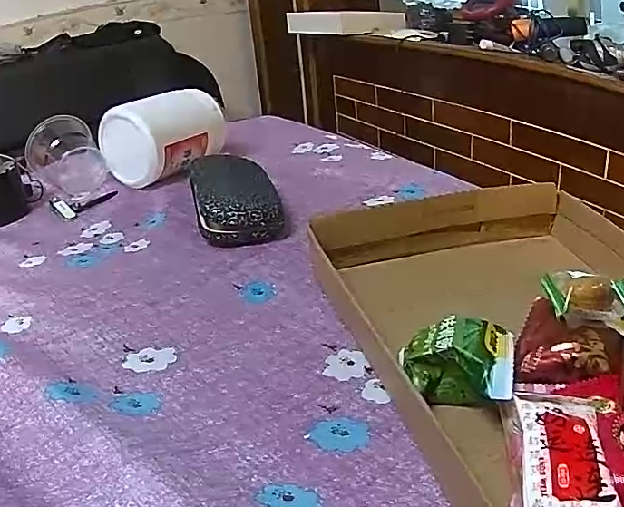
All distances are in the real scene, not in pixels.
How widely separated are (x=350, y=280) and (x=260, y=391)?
0.114 m

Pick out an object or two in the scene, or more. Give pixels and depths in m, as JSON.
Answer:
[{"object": "bench", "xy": [91, 463], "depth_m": 0.214}]

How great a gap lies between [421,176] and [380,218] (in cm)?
17.0

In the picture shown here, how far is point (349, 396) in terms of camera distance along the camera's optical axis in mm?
263

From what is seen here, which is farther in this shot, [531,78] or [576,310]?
[531,78]

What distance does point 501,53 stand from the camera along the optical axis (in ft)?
3.248

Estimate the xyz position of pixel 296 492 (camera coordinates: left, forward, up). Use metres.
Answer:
(0.004, 0.208, -0.094)

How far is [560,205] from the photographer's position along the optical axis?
0.401 m

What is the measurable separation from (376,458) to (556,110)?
35.05 inches

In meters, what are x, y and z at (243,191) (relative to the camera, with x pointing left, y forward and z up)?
(0.050, 0.420, 0.047)

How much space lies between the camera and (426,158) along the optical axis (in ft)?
4.025

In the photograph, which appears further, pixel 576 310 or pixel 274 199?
pixel 274 199

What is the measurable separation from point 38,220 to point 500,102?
33.83 inches

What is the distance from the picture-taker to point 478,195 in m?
0.384

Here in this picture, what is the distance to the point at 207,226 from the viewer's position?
0.398 metres

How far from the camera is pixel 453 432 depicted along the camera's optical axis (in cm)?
23.6

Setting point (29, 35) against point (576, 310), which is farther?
point (29, 35)

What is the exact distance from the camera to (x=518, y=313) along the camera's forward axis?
1.053ft
